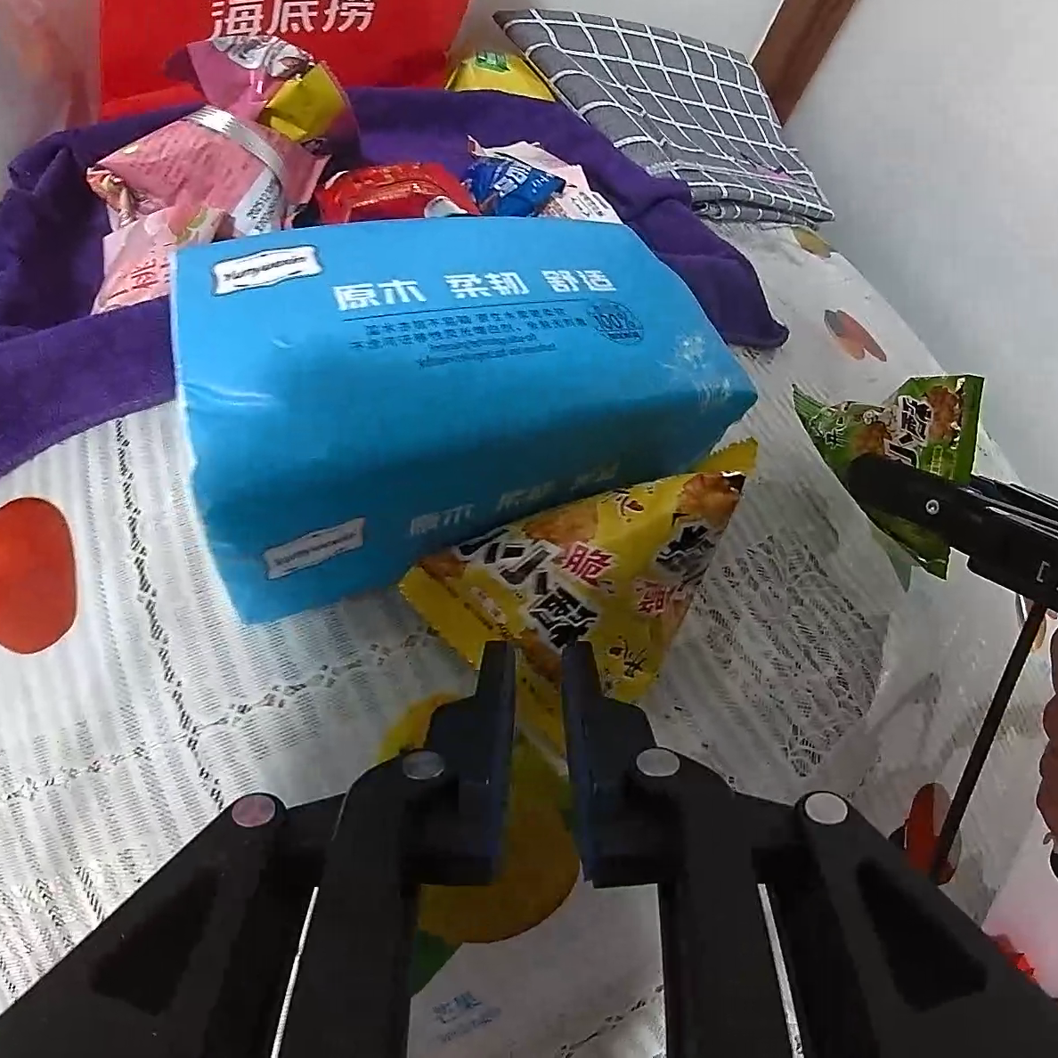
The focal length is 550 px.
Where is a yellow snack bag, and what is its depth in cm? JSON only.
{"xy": [606, 569], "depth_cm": 12.6}
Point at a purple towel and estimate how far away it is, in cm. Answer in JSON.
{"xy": [77, 388], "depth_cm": 12.1}
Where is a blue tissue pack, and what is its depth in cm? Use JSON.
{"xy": [388, 392], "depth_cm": 10.4}
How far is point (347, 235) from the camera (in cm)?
12.4
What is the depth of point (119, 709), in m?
0.103
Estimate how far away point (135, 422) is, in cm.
14.1
